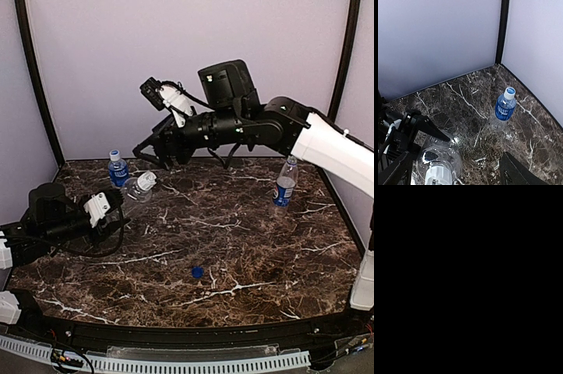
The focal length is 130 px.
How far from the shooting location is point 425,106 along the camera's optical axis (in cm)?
57.3

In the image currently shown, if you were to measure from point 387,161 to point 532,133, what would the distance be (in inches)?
23.13

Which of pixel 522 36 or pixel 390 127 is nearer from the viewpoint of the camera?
pixel 390 127

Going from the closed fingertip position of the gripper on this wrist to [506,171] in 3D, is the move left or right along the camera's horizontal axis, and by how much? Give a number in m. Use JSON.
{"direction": "right", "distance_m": 0.038}

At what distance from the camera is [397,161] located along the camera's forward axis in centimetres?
6.9

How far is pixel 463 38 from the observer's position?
61.4 centimetres

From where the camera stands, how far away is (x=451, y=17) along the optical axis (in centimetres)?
51.1

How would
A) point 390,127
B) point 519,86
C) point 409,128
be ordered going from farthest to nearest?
point 519,86, point 409,128, point 390,127

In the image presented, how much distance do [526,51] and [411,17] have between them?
0.545 meters

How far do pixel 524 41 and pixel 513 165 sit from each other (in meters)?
0.641

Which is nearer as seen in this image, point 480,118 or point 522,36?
point 480,118

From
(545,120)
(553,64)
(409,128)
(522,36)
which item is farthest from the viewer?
(522,36)

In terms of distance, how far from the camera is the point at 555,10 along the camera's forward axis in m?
0.367

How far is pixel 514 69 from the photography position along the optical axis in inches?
29.05

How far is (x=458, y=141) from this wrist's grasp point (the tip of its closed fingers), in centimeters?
40.1

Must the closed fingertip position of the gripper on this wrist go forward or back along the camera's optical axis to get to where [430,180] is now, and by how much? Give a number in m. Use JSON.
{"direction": "forward", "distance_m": 0.028}

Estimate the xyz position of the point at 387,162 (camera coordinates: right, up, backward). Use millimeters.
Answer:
(-311, -269, -382)

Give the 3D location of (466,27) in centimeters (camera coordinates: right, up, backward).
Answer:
(-1.4, 31.1, -57.8)

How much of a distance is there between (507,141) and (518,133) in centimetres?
6.2

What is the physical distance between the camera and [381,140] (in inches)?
16.88

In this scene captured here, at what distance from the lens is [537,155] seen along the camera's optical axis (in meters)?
0.430

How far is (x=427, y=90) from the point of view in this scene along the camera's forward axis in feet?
2.095

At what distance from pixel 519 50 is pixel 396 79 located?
648 millimetres

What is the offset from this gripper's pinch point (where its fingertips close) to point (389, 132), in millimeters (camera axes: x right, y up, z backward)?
(-109, -7, -70)

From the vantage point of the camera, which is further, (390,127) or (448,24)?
(448,24)

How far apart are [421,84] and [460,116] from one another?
292mm

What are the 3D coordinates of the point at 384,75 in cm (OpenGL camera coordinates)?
(-40.0, 8.3, -52.1)
